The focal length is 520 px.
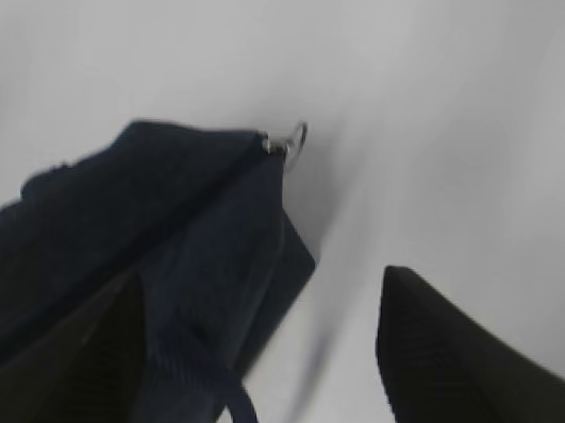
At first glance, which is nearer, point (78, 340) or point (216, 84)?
point (78, 340)

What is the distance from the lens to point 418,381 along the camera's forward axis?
0.10 metres

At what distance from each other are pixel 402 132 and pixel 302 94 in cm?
7.6

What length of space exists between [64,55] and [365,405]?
0.34 meters

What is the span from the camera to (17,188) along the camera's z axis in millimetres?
390

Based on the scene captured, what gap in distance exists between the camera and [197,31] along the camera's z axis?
0.40m

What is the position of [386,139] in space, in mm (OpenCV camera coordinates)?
(72, -50, 361)

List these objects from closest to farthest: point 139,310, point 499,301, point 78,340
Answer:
point 78,340, point 139,310, point 499,301

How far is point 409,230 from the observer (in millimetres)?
347

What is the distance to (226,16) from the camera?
0.40 m

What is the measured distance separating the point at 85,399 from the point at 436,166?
0.31m

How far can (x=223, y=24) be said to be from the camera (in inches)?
15.62

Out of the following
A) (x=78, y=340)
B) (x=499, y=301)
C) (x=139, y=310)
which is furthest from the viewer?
(x=499, y=301)

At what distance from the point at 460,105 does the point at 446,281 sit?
0.392ft

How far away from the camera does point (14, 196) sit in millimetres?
389

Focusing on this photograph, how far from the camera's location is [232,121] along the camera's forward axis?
14.93 inches

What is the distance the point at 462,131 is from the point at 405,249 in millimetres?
89

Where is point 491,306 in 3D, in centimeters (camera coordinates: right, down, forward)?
(12.9, 5.9, 33.1)

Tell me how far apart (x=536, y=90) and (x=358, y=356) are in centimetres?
21.2

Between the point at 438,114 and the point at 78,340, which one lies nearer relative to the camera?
the point at 78,340

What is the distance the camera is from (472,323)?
9.5 centimetres

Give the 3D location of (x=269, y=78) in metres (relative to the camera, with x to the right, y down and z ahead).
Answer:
(-0.009, -0.099, 0.382)

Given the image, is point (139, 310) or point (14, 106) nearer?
point (139, 310)
